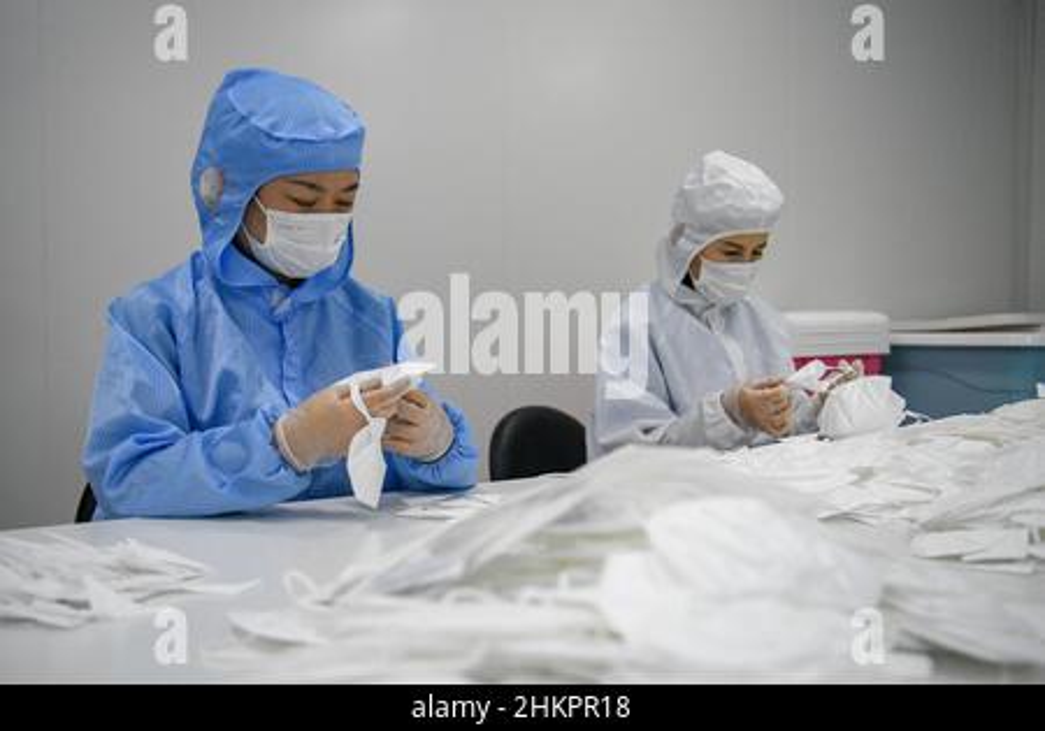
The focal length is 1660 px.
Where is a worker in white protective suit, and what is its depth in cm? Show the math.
Pixel: (704, 330)
Endpoints: (679, 444), (737, 158)
Size in pixels = √((737 - 679)² + (444 - 158)²) = 292 px
Real size ≈ 55.7 cm
Depth = focal length · real size / size in pixels = 1660 · 55.7 / 292 = 316.7 cm
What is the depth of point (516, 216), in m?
3.713
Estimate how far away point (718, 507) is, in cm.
156.4
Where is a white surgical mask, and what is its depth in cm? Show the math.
Pixel: (368, 456)
Endpoints: (358, 384), (372, 509)
Size in pixels = √((372 - 358)² + (509 - 384)²) = 126 px
Real size ≈ 16.6 cm
Depth = focal length · real size / size in pixels = 1660 · 16.6 / 126 = 218.7 cm
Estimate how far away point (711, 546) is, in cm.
152.9
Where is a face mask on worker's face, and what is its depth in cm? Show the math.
Pixel: (300, 242)
Endpoints: (251, 247), (347, 237)
Size in pixels = √((347 - 251)² + (247 - 237)²) = 97 px
Real size ≈ 14.0 cm
Depth = focal length · real size / size in pixels = 1660 · 14.0 / 97 = 239.6 cm
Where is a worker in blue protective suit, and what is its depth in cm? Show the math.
Pixel: (261, 335)
Endpoints: (238, 511), (298, 80)
Size in pixels = √((298 - 238)² + (511 - 80)²) = 435 px
Real size ≈ 63.2 cm
Depth = focal length · real size / size in pixels = 1660 · 63.2 / 435 = 241.2 cm
